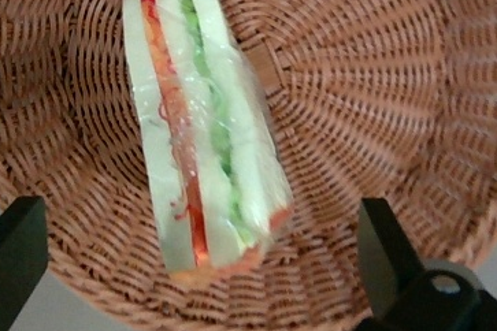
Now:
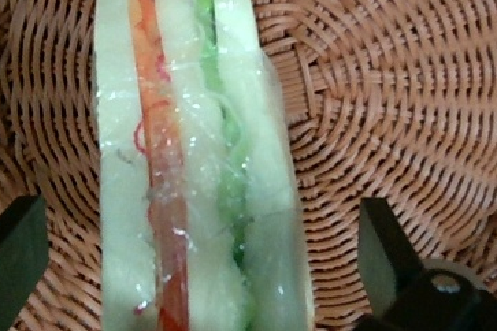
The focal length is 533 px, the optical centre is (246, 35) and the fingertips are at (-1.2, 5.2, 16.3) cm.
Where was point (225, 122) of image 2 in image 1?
[212, 94]
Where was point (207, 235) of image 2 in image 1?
[206, 158]
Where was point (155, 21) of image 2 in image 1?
[162, 38]
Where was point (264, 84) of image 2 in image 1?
[235, 67]
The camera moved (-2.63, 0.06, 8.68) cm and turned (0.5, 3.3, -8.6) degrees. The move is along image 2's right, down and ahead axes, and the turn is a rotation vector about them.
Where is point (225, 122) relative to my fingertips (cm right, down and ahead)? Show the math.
Match in image 1: (212, 94)
Lens distortion: small
With the camera's turn undone = (212, 94) rotated by (-0.5, -3.3, 8.6) degrees = (172, 91)
Parallax in x = 172 - 225 = -53 px
Pixels from centre = 172 - 246 = -74 px
Depth = (focal length * move right - pixels from centre * move ahead) / parallax = (533 * (-2.63) - (-74) * 8.68) / (-53) = (-1401.79 - (-642.32)) / (-53) = -759.47 / (-53) = 14.3 cm
Right of the camera = (x - centre x) * depth / focal length = (225 - 246) * 14.3 / 533 = -0.6 cm
Down from the camera = (y - centre y) * depth / focal length = (122 - 35) * 14.3 / 533 = 2.3 cm
From the fingertips = (right, down, depth) - fingertips = (-0.6, 2.3, 14.3) - (-1.2, 5.2, 16.3) = (0.6, -2.9, -2.0) cm
Between the fingers? no
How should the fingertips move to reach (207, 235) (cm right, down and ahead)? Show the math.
Match in image 1: (206, 158)
Lens distortion: small
With the camera's turn undone = (206, 158) rotated by (-0.5, -3.3, 8.6) degrees = (156, 154)
Parallax in y = 154 - 235 = -81 px
Pixels from centre = 154 - 35 = 119 px
Depth = (focal length * move down - pixels from centre * move ahead) / parallax = (533 * 0.06 - 119 * 8.68) / (-81) = (31.98 - 1032.92) / (-81) = -1000.94 / (-81) = 12.4 cm
Right of the camera = (x - centre x) * depth / focal length = (207 - 246) * 12.4 / 533 = -0.9 cm
Down from the camera = (y - centre y) * depth / focal length = (235 - 35) * 12.4 / 533 = 4.7 cm
From the fingertips = (right, down, depth) - fingertips = (-0.9, 4.7, 12.4) - (-1.2, 5.2, 16.3) = (0.3, -0.5, -3.9) cm
Between the fingers? maybe
